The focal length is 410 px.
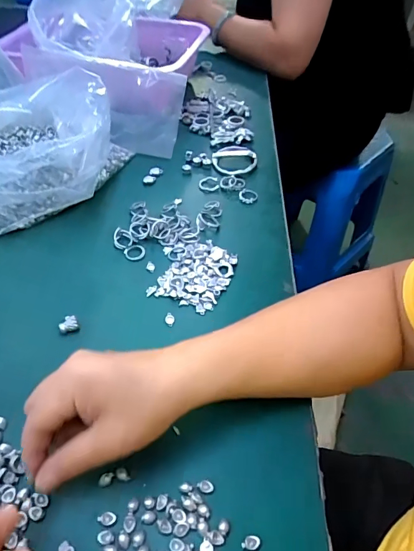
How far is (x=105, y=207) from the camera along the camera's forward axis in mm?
494

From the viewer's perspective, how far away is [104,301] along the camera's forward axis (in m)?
0.382

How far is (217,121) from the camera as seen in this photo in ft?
1.988

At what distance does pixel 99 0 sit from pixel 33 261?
1.510ft

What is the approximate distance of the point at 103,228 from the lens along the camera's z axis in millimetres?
467

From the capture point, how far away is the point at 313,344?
0.293 metres

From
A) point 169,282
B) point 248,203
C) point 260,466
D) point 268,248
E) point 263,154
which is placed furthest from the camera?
point 263,154

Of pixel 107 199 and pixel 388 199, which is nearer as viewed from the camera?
pixel 107 199

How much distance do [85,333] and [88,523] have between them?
0.153m

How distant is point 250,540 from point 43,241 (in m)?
0.344

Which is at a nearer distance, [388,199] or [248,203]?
[248,203]

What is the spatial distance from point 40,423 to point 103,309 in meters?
0.144

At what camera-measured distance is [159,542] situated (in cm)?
25.6

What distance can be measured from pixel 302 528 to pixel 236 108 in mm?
553

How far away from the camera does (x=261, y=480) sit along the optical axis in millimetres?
283

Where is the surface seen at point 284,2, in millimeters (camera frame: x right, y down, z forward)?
(120, -424, 638)

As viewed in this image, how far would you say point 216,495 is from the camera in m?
0.276

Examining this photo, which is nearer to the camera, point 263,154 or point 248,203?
point 248,203

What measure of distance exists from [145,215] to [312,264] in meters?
0.736

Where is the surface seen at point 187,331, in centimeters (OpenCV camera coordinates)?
(-1.8, 5.1, 37.2)

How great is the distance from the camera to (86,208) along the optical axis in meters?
0.492

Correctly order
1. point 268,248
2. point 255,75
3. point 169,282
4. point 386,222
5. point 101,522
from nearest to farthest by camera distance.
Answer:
point 101,522 < point 169,282 < point 268,248 < point 255,75 < point 386,222

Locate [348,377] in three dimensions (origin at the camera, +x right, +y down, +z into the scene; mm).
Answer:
(105, 76, 306)
